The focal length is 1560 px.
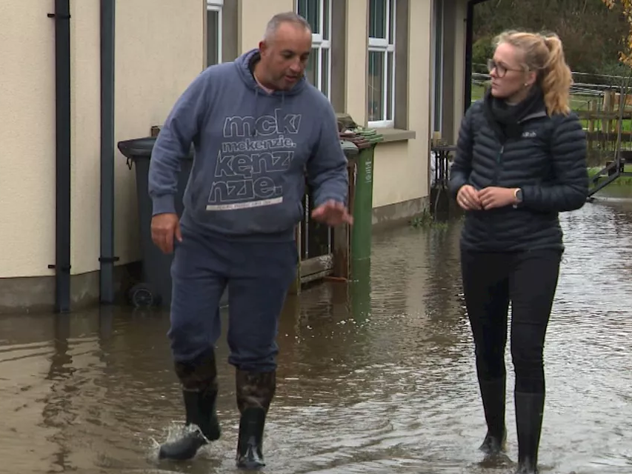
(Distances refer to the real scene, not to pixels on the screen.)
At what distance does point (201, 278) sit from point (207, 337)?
0.24 metres

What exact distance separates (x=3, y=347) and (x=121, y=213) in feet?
7.20

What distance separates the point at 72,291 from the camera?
10.3 metres

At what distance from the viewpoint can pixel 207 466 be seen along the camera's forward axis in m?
6.09

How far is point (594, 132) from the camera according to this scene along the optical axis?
27.2 m

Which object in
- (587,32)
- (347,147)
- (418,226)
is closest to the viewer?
(347,147)

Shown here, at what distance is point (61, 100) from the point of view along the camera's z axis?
32.7 ft

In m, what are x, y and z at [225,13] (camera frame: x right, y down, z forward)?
(-0.74, -1.83, 12.78)

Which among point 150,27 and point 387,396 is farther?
point 150,27

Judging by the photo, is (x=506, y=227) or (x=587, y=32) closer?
(x=506, y=227)

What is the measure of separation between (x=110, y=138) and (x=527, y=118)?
497cm

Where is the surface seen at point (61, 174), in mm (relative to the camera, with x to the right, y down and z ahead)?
(-1642, -404, 10058)

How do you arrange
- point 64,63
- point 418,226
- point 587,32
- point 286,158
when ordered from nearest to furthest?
point 286,158, point 64,63, point 418,226, point 587,32

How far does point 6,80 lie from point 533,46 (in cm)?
477

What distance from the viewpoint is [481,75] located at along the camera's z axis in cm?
4066

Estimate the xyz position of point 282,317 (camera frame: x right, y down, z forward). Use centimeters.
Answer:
(-22, 53, 1025)

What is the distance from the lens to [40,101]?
999cm

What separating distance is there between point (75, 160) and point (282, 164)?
4.37m

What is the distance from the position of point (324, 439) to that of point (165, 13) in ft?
17.7

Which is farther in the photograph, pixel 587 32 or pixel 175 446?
pixel 587 32

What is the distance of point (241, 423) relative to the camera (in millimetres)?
6121

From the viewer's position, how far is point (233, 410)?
717 centimetres

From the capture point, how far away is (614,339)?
9.40m
